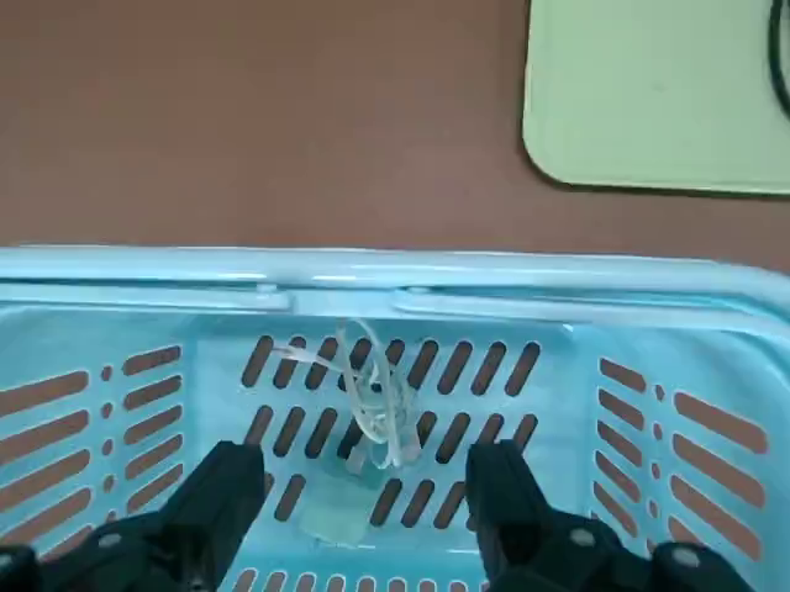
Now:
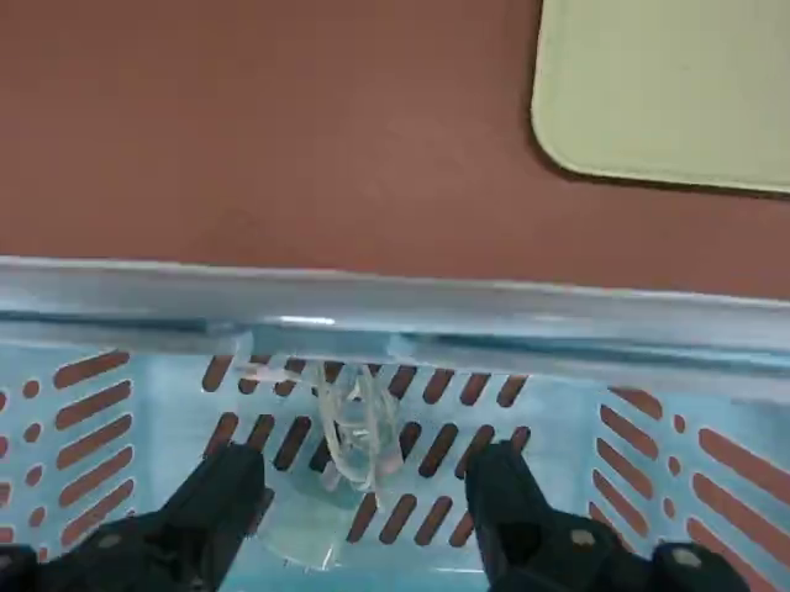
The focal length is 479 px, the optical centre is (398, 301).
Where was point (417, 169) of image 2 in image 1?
[426, 186]
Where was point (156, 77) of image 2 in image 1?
[204, 118]
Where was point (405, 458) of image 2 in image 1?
[423, 445]
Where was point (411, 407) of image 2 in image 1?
[427, 397]
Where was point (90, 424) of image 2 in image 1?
[150, 409]
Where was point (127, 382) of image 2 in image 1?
[177, 378]
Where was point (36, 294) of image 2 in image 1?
[143, 263]
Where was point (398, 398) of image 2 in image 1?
[415, 389]
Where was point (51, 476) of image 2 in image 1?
[120, 449]
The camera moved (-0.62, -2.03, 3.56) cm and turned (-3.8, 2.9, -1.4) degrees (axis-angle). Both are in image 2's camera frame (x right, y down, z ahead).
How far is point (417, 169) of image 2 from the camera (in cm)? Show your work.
Same point in image 1: (426, 186)
Lens distortion: small
Corrected for the turn = (426, 186) rotated by (3.8, -2.9, 1.4) degrees = (405, 152)
Parallax in y = 152 − 169 = -17 px
Pixels from centre = 152 − 301 = -149 px
Depth = (focal length × move down − pixels from centre × move ahead) / parallax = (479 × (-2.03) − (-149) × 3.56) / (-17) = (-972.37 − (-530.44)) / (-17) = -441.93 / (-17) = 26.0 cm
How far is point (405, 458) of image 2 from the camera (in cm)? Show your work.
Same point in image 1: (423, 445)
Lens distortion: small
Corrected for the turn = (423, 445) rotated by (3.8, -2.9, 1.4) degrees = (395, 411)
Parallax in y = 411 − 458 = -47 px
Pixels from centre = 411 − 301 = 110 px
Depth = (focal length × move down − pixels from centre × move ahead) / parallax = (479 × (-2.03) − 110 × 3.56) / (-47) = (-972.37 − 391.6) / (-47) = -1363.97 / (-47) = 29.0 cm
